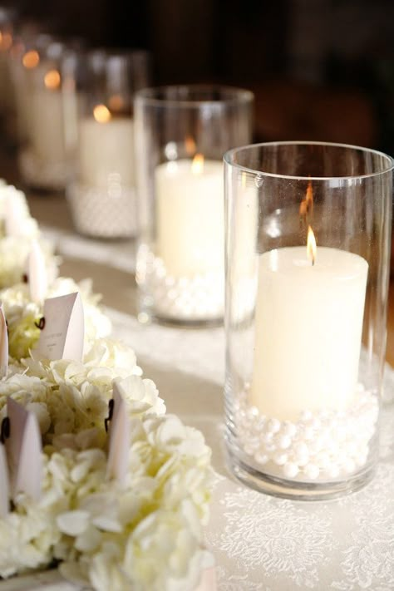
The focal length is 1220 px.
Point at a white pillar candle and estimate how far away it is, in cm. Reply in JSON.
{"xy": [307, 330], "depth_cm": 75.8}
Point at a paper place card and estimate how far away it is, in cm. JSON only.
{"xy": [24, 450], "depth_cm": 63.2}
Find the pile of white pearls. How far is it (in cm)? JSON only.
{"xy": [309, 440], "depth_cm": 76.0}
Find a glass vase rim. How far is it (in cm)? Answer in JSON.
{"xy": [194, 103], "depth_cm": 108.6}
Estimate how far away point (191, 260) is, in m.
1.043
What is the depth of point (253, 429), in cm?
78.0
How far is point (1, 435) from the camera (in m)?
0.667
